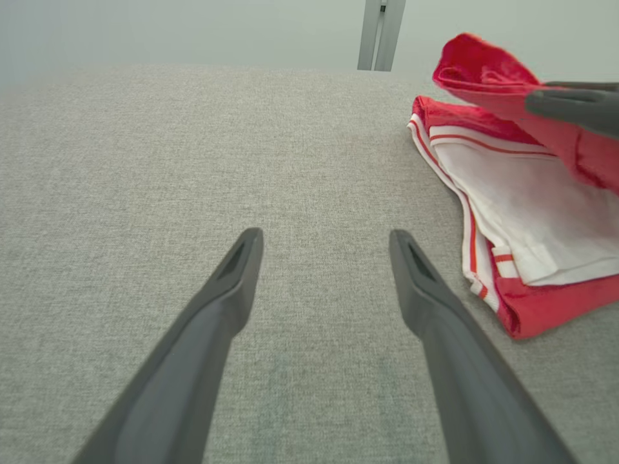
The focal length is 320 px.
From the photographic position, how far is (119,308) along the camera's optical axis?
164 mm

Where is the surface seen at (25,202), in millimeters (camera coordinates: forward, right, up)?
(209, -192, 20)

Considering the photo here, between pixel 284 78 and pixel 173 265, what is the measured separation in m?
0.28

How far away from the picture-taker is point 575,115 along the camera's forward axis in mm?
126

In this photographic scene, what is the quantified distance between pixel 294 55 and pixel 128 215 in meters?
0.62

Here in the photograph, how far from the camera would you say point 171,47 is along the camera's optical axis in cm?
66.7

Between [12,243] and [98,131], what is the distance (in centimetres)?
12.5

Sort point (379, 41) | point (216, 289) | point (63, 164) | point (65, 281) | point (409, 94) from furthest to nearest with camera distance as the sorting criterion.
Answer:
point (379, 41)
point (409, 94)
point (63, 164)
point (65, 281)
point (216, 289)

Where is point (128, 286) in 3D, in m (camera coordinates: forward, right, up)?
(0.172, -0.098, -0.029)

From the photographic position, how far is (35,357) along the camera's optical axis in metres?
0.15

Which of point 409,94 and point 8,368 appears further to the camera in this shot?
point 409,94

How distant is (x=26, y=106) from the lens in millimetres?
309

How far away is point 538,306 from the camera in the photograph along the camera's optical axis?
0.16 meters

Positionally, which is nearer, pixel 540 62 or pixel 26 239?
pixel 26 239

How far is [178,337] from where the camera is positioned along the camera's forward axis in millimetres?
68

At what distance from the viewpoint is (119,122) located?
27.8cm

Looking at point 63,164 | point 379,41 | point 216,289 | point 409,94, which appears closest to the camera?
point 216,289

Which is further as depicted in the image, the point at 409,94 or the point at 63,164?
the point at 409,94

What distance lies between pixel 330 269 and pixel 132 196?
0.14m

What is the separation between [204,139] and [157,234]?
0.10m

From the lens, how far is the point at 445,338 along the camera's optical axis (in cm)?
7.1

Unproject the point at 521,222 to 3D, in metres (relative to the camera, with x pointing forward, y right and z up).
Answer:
(0.189, 0.131, 0.006)

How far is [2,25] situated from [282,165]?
826mm
